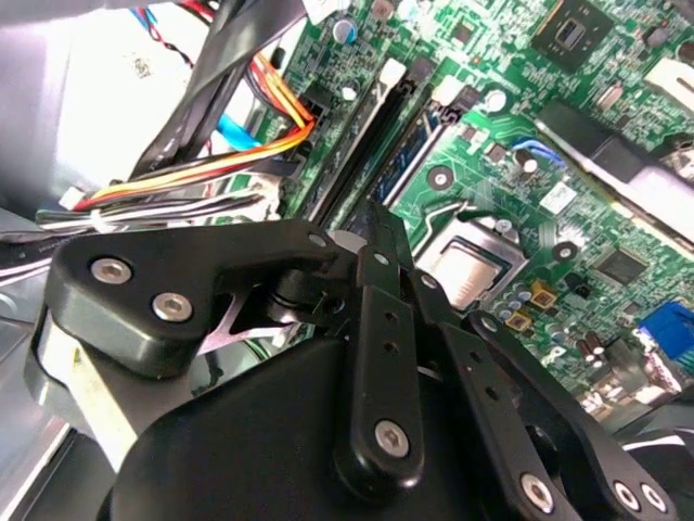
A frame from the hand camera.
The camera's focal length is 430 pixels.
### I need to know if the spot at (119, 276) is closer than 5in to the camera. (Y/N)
Y

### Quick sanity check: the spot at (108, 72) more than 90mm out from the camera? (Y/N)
Y

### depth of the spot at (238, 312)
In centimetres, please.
I'd estimate 10.6cm.

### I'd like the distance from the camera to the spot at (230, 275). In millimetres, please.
Around 94mm.

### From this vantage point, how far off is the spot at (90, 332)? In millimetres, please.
70mm or so.

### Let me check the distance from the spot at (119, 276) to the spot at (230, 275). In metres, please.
0.024m

